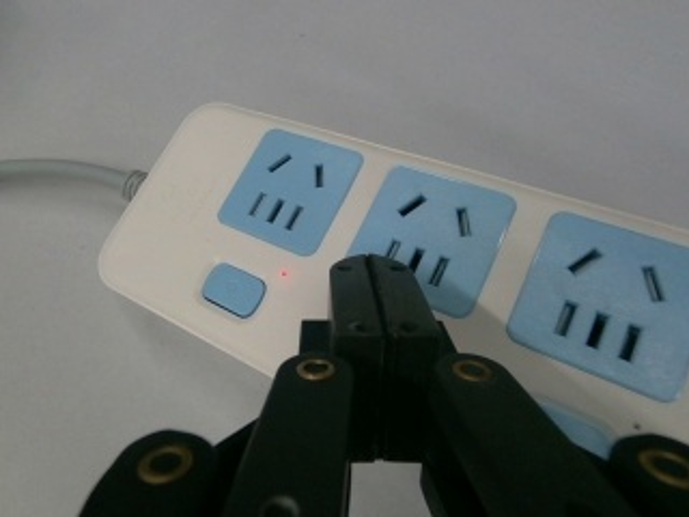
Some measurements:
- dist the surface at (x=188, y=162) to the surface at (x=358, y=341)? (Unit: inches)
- 3.9 inches
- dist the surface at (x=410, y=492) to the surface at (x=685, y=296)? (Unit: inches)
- 3.1 inches
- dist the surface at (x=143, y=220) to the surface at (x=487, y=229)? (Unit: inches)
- 4.0 inches
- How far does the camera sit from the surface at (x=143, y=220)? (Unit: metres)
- 0.142 metres
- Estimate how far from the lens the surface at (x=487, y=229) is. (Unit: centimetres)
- 11.5 centimetres
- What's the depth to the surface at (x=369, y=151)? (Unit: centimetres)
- 13.1 centimetres
